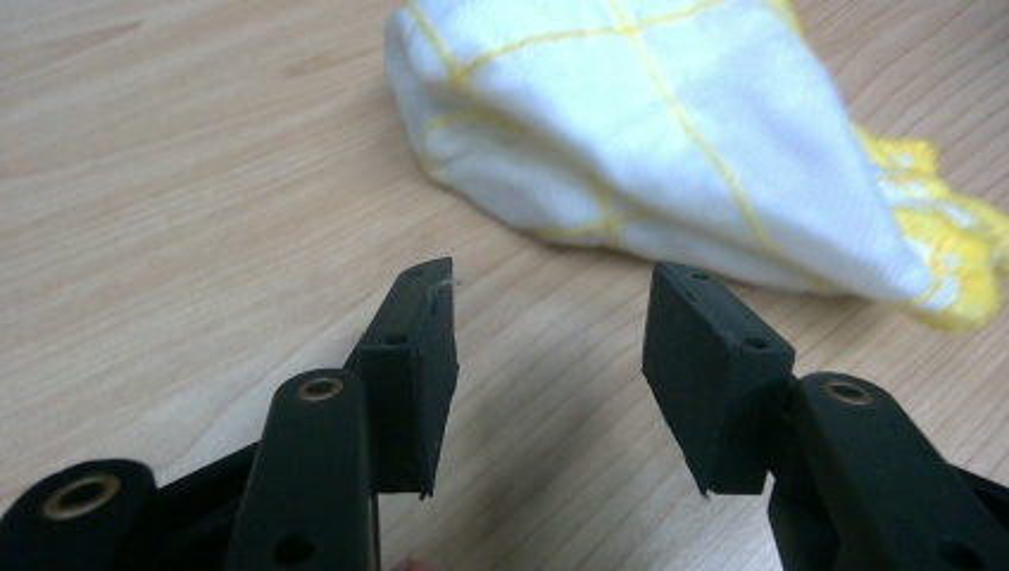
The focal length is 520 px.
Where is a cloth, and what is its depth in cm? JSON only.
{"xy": [665, 132], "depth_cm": 12.0}
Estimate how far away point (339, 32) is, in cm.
18.8
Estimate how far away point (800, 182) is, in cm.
11.4
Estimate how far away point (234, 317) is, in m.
0.13
